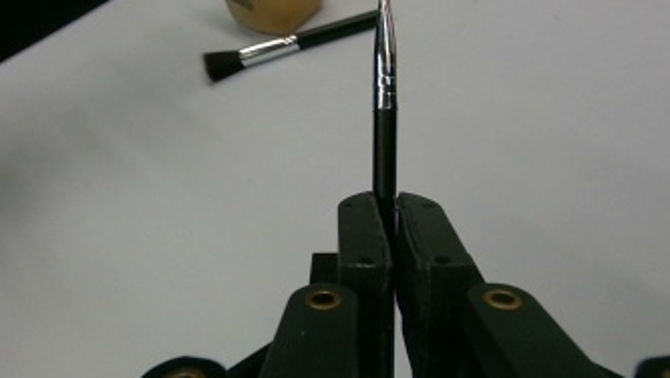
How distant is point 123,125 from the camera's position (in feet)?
1.100

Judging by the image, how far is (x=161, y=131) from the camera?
12.60 inches

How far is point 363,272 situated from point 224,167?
0.227 metres

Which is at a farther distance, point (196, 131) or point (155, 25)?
point (155, 25)

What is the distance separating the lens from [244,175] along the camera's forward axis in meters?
0.273

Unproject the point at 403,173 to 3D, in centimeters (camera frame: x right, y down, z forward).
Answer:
(3.9, -0.8, 24.6)

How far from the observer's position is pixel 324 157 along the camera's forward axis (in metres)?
0.267

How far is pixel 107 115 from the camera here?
0.349m

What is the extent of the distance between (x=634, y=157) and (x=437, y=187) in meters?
0.100

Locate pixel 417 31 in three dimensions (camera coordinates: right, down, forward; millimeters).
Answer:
(61, -117, 325)

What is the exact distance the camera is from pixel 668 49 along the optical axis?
25.8 cm

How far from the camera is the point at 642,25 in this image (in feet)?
0.906

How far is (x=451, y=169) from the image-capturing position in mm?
240

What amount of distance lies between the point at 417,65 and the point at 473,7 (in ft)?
0.247

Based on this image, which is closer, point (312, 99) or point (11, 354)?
point (11, 354)

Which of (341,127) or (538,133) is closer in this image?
(538,133)

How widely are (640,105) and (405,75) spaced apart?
0.456 ft
